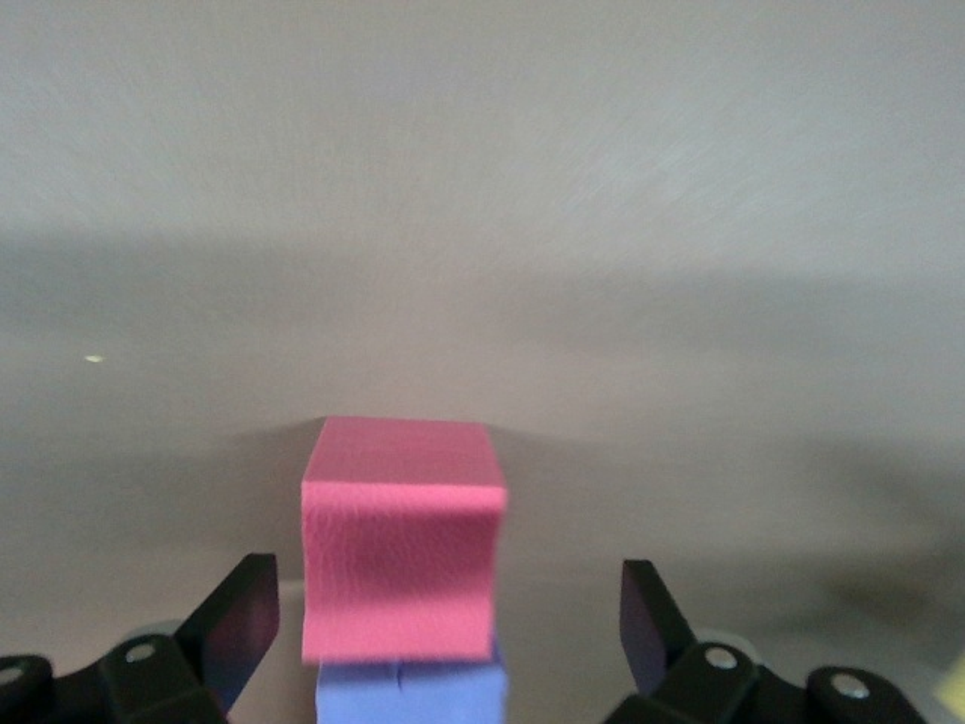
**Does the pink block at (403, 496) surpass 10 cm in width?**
no

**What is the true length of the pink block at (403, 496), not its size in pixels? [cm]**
7.9 cm

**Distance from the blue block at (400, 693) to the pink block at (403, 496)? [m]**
0.070 m

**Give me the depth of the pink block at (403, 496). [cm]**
16.6 cm

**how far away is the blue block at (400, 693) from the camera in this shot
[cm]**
18.6 cm

